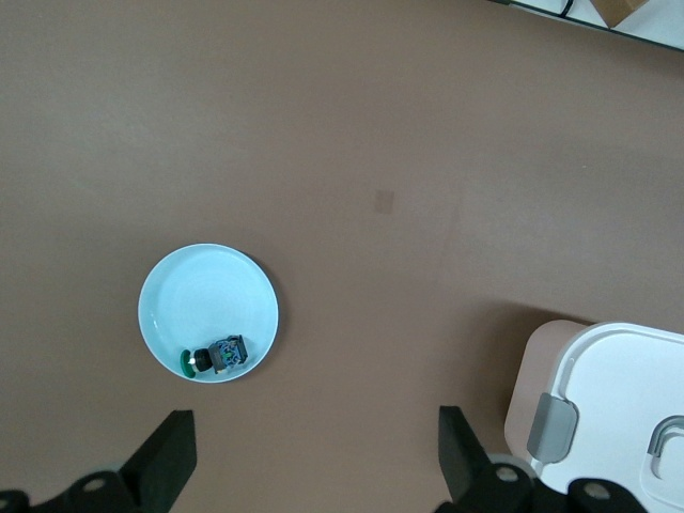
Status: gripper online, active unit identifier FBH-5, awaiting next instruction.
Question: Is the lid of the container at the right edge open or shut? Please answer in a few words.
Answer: The lid is shut.

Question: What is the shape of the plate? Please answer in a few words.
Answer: Round.

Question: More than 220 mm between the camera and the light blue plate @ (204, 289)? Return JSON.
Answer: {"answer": true}

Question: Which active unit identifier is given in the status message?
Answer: The active unit identifier is FBH-5.

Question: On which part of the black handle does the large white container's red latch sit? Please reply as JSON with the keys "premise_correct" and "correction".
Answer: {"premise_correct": false, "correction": "The latch on the white container is grey, not red, and the handle on its lid is also grey rather than black."}

